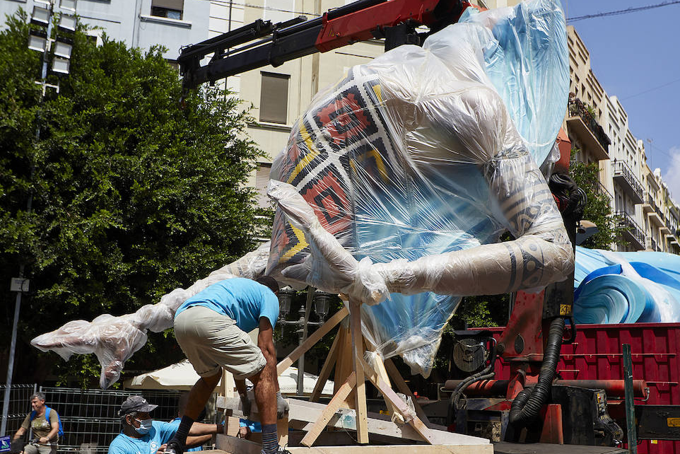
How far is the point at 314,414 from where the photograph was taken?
4.61m

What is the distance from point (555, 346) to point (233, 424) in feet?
8.51

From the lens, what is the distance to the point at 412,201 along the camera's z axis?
181 inches

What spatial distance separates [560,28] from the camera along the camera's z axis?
514 cm

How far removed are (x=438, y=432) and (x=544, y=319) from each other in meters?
2.06

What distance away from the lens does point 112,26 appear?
1946 cm

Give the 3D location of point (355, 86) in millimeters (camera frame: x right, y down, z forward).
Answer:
(103, -907, 4614)

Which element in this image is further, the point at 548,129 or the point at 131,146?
the point at 131,146

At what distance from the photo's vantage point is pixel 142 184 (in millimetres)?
13138

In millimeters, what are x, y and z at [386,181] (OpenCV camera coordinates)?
(295, -291, 4559)

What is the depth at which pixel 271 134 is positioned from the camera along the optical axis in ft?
67.9

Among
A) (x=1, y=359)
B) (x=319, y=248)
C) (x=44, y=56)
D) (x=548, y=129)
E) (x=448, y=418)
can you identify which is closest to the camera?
(x=319, y=248)

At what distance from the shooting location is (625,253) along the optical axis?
947 cm

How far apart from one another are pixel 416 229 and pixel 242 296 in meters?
1.20

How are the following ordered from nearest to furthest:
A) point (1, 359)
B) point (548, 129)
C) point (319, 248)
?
1. point (319, 248)
2. point (548, 129)
3. point (1, 359)

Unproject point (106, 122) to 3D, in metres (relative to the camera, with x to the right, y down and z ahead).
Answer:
(-4.35, -1.94, 13.35)

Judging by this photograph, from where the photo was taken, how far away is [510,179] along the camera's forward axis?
14.6 feet

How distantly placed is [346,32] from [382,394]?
268 inches

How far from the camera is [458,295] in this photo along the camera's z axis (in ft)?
14.1

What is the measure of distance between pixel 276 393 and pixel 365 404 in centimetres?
66

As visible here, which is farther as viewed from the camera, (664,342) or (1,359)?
(1,359)

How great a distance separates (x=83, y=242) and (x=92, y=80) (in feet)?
11.2

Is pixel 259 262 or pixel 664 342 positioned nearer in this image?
pixel 259 262
